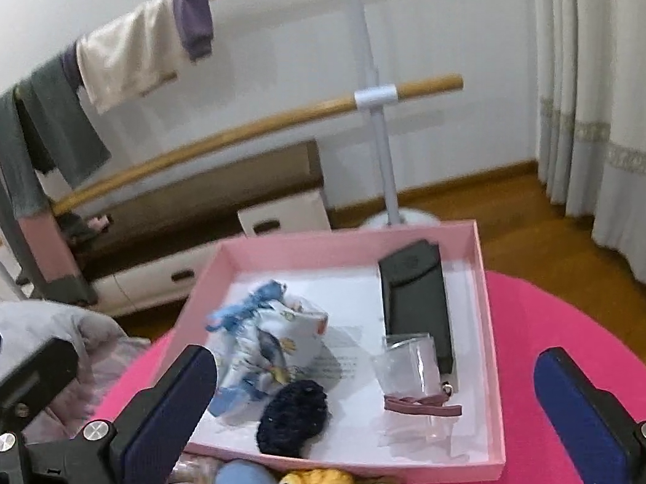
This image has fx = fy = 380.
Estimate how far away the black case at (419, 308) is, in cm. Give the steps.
Physical size ≈ 5.5 cm
Endpoints: (384, 313), (447, 305)
Apparent size = sqrt((447 - 384)^2 + (313 - 305)^2) = 64 px
Depth = focal length * physical size / apparent size = 380 * 5.5 / 64 = 32.7 cm
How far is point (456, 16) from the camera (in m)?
1.266
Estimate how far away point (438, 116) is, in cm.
154.0
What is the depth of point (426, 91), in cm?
110.1
